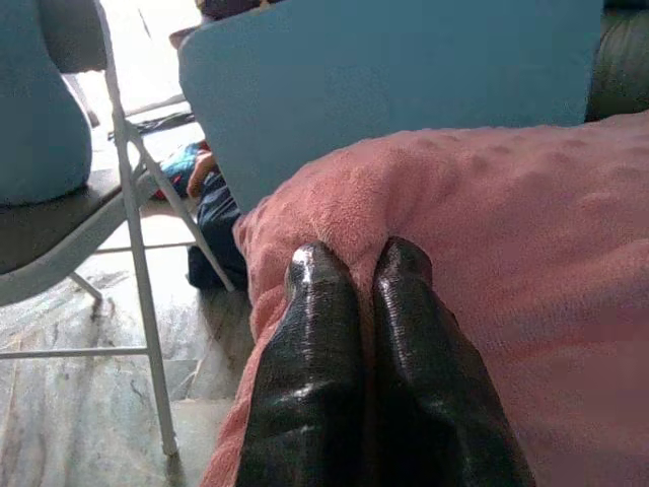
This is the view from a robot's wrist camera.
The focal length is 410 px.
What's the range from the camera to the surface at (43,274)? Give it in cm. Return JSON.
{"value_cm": 49.6}
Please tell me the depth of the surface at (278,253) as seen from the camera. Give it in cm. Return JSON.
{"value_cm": 11.5}
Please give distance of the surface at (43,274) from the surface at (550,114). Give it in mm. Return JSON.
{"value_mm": 580}
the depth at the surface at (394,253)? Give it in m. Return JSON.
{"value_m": 0.085}
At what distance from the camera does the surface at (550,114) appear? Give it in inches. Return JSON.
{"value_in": 14.1}
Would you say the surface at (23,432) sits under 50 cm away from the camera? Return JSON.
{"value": false}
